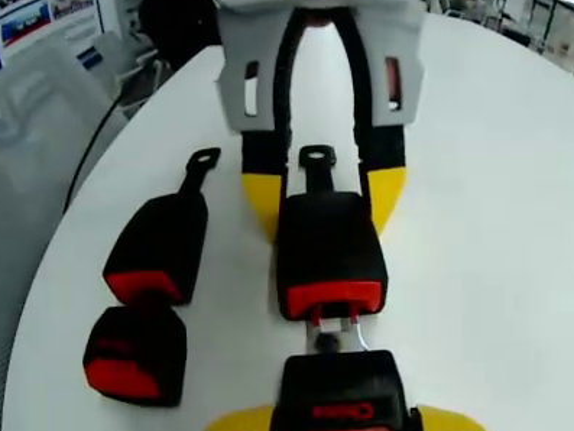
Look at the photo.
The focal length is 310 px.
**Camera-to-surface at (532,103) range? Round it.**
36 cm.

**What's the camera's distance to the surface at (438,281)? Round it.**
16 cm.

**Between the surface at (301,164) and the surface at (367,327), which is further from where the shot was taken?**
The surface at (301,164).

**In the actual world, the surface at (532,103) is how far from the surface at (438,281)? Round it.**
43 cm.

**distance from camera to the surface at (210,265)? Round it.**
18 cm.

